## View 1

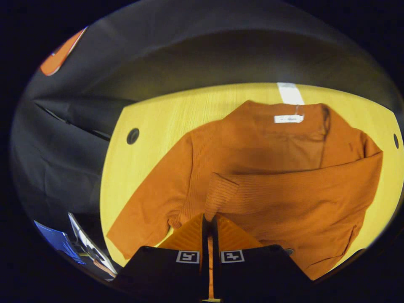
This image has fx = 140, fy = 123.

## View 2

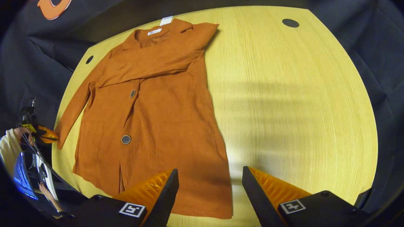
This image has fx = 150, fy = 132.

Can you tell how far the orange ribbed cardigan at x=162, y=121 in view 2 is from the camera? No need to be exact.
about 30 cm

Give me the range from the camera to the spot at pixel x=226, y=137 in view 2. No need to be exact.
about 27 cm

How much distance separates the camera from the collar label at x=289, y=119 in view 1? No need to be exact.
about 21 cm

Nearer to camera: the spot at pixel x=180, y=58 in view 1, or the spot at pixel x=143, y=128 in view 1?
the spot at pixel x=180, y=58 in view 1

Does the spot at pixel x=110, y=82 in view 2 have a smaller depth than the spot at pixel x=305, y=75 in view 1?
nope

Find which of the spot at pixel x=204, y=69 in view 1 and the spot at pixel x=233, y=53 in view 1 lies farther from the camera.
the spot at pixel x=204, y=69 in view 1

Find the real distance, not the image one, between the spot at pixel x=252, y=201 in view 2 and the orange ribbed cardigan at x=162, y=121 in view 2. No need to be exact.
about 24 cm

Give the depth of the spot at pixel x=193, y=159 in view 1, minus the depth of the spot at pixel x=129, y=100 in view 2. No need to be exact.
-9 cm

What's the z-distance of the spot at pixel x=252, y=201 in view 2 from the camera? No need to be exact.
about 10 cm

